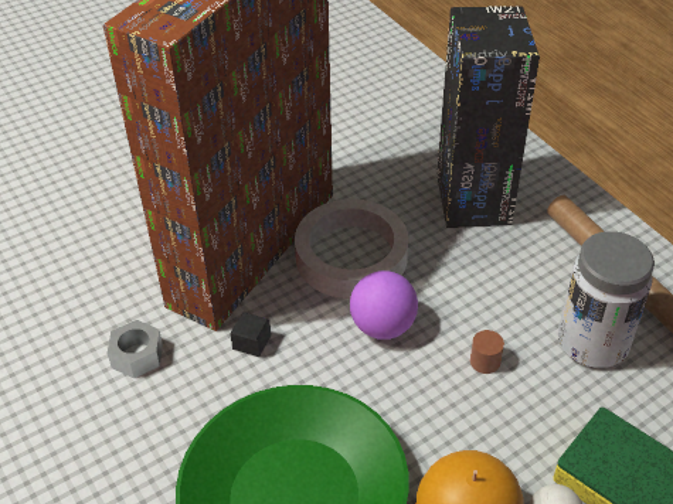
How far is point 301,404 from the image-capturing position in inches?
28.94

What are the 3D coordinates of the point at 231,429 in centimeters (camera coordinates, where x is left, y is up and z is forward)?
(7.8, -13.3, 72.2)

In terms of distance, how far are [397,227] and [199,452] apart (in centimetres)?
27.4

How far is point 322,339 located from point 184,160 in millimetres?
211

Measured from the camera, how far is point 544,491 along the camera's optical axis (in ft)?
2.160

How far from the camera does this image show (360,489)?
698 mm

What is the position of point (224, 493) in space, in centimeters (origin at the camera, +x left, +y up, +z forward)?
(8.0, -17.4, 69.8)

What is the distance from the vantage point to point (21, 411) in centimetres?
75.8

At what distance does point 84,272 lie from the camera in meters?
0.856

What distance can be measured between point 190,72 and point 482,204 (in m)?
0.338

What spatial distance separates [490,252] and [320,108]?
205 mm

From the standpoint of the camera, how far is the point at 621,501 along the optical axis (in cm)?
66.0

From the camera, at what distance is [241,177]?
74.5 cm

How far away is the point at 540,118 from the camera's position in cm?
228.7

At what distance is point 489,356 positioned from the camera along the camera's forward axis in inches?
29.67

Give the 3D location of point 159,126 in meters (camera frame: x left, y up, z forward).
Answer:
(0.121, 0.086, 0.659)
